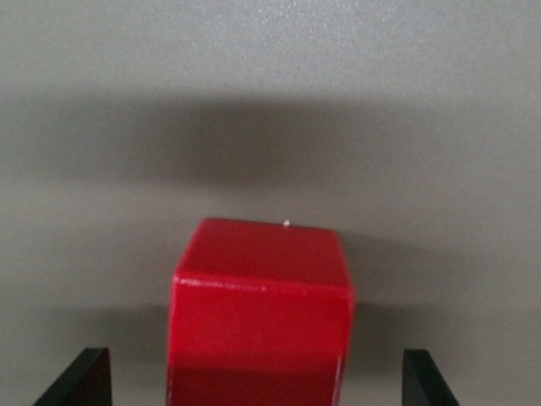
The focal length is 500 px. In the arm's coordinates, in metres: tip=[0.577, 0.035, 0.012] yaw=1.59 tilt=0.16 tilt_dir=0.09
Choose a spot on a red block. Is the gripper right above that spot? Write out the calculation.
Red block: pixel (261, 327)
Spot straight below the gripper: (258, 361)
Gap right in the picture ≈ 0.004 m
Gap up in the picture ≈ 0.028 m
Picture right, in the arm's axes = (cos(yaw), sin(yaw)) = (cos(1.59), sin(1.59)) = (-0.019, 1.000)
Picture up, in the arm's axes = (-sin(yaw), cos(yaw)) = (-1.000, -0.019)
Move = gap right · picture right + gap up · picture up = 0.004 · (-0.019, 1.000) + 0.028 · (-1.000, -0.019) = (-0.028, 0.003) m
New position = tip + move = (0.577, 0.035) + (-0.028, 0.003) = (0.549, 0.038) m
Distance to move = √((-0.028)² + 0.003²) = 0.028 m
Lined up (within 0.02 m)? 0.028 ≥ 0.02, so no
